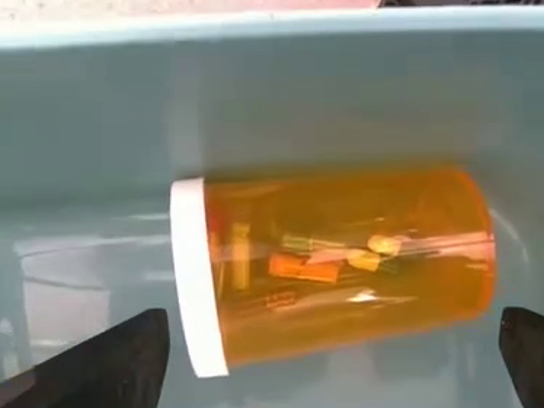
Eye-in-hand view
the orange medicine bottle seen at (333, 267) relative to the jaws, all three axes please
Report lengths in mm. No need to be exact.
2 mm to the left / 17 mm up / 3 mm back
